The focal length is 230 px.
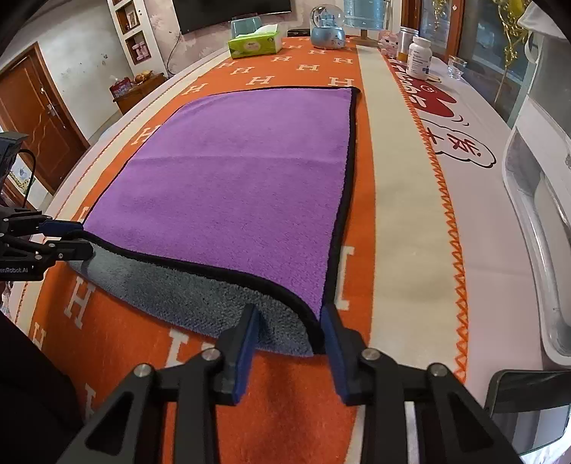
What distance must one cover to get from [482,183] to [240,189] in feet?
0.84

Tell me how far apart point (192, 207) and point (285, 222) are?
85 mm

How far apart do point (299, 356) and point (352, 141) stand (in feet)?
0.67

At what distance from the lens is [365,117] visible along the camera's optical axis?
25.8 centimetres

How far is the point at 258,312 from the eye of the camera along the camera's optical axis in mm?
118

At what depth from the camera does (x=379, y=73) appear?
368 mm

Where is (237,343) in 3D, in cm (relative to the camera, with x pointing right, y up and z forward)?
(-1.9, -4.4, 8.3)

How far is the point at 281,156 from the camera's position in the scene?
0.707 feet

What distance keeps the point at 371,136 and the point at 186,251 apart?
22.0cm

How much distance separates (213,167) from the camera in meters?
0.22

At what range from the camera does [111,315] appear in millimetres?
146

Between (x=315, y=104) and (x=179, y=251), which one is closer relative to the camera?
(x=179, y=251)

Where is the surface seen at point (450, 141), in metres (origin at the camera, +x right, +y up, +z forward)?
(0.212, 0.123, 0.229)

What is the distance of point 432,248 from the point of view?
150mm

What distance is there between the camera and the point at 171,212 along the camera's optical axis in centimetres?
19.3

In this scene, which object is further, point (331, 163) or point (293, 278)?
point (331, 163)

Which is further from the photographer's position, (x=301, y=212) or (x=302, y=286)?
(x=301, y=212)
